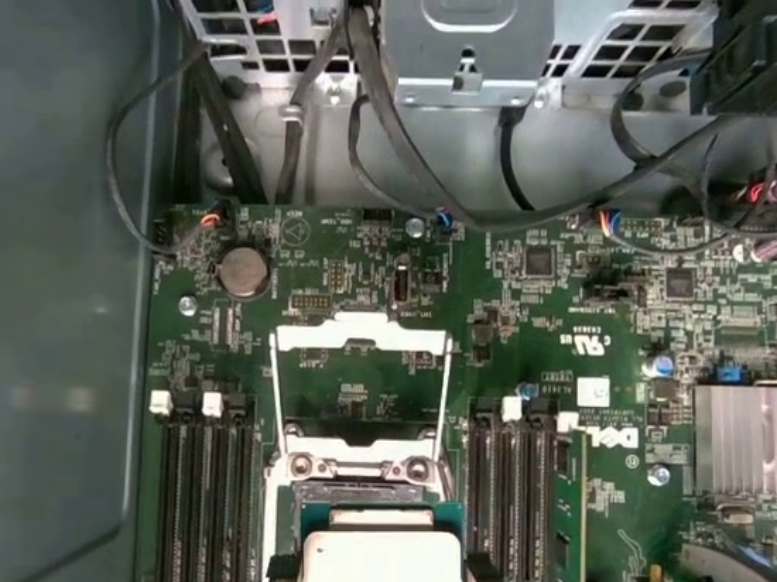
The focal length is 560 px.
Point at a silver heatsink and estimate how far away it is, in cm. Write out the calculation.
Location: (750, 427)
Edge pixels: (750, 387), (750, 492)
Apparent span = 492 - 387 = 105 px
True span ≈ 4.1 cm
Distance = focal length · true span / apparent span = 560 · 4.1 / 105 = 21.9 cm
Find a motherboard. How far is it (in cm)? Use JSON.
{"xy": [596, 394], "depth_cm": 22.8}
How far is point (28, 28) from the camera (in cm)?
15.2
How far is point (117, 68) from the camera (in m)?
0.205
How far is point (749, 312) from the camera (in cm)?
22.8
